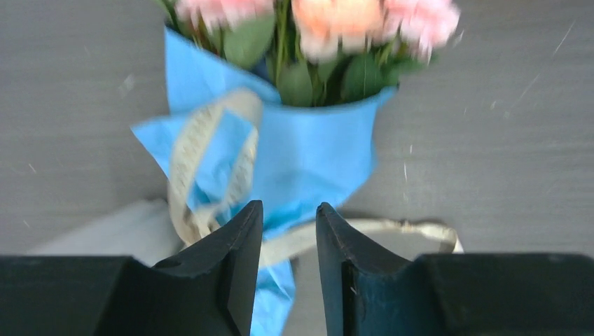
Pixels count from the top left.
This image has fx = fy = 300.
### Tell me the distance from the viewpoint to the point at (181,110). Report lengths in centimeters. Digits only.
27.5

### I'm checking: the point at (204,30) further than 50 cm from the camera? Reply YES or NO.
NO.

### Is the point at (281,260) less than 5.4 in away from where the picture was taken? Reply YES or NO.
NO.

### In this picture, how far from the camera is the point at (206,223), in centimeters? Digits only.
26.9

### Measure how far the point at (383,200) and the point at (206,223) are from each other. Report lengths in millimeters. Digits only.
181

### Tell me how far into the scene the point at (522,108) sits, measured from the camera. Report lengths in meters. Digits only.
0.293

